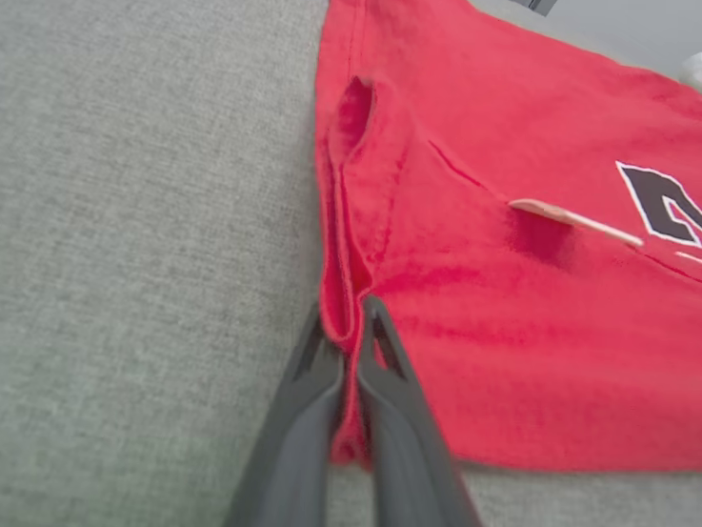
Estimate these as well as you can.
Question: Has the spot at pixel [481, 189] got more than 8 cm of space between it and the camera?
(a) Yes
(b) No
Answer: a

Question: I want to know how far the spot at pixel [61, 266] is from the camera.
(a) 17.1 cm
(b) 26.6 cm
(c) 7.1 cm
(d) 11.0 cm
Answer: d

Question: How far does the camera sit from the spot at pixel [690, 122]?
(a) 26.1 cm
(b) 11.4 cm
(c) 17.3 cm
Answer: a

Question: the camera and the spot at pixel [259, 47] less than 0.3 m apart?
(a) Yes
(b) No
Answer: a

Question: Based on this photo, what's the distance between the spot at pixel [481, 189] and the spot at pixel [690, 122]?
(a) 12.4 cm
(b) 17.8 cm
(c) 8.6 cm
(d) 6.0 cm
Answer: b

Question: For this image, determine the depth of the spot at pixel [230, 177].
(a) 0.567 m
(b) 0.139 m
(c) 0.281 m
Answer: b

